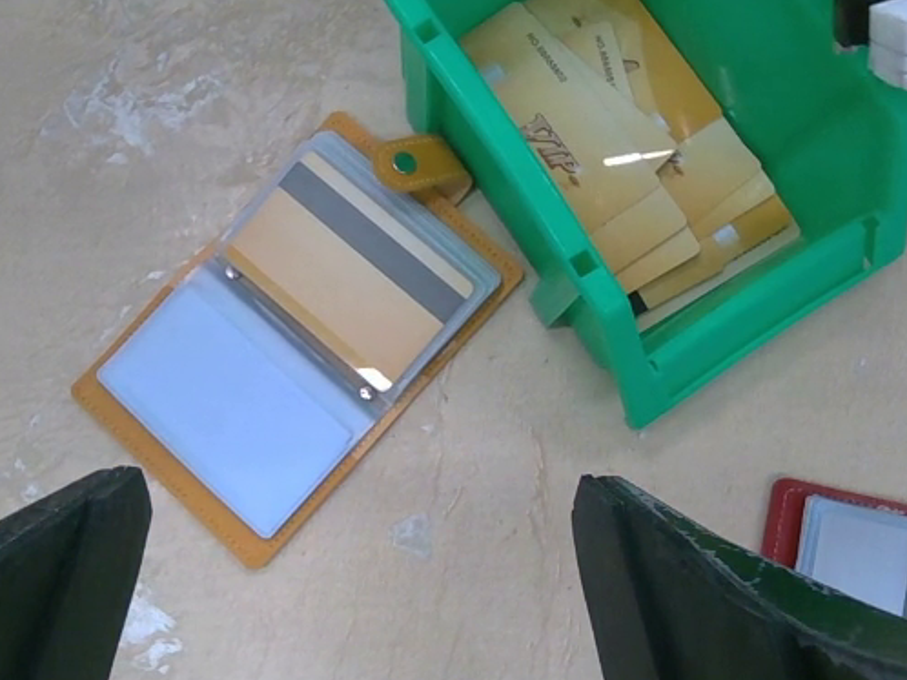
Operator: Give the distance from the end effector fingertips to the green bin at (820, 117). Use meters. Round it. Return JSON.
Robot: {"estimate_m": 0.23}
